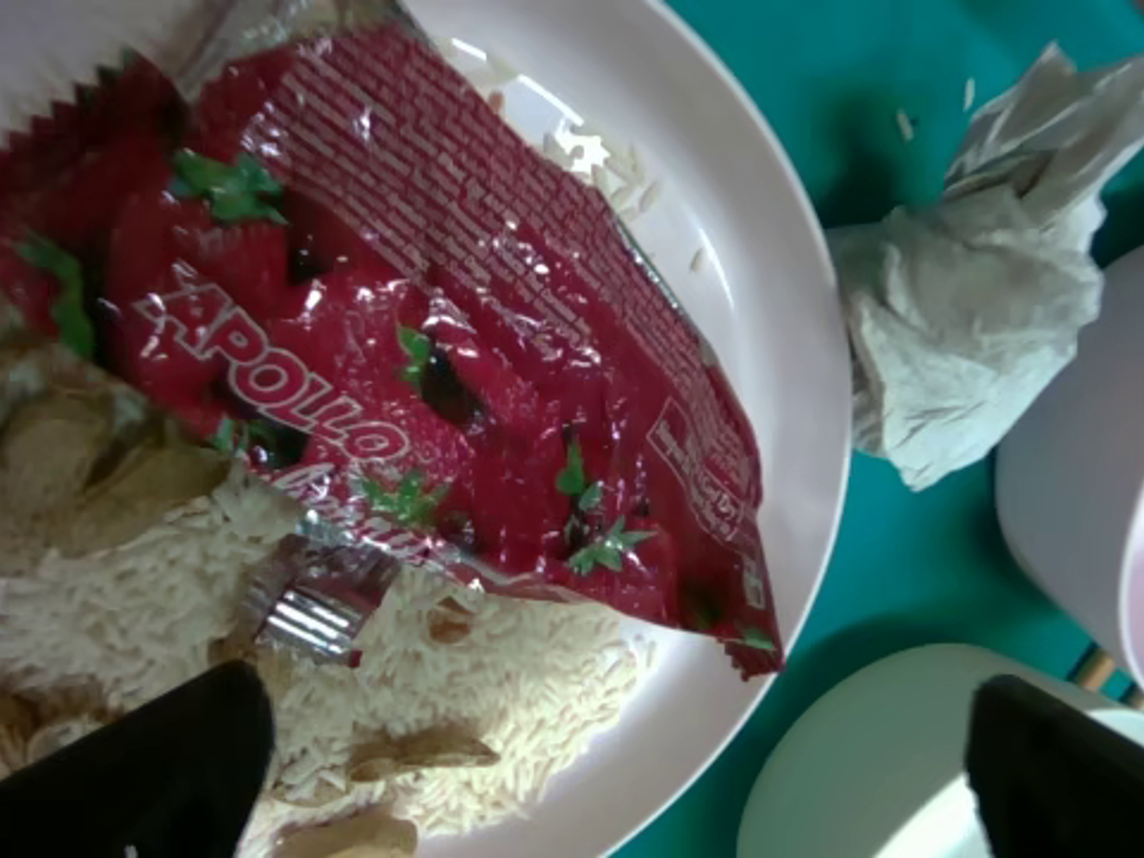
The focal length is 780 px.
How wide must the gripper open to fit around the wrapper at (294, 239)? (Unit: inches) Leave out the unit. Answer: 2.1
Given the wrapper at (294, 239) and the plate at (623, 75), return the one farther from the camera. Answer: plate
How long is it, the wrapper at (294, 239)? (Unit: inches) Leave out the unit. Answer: 4.1
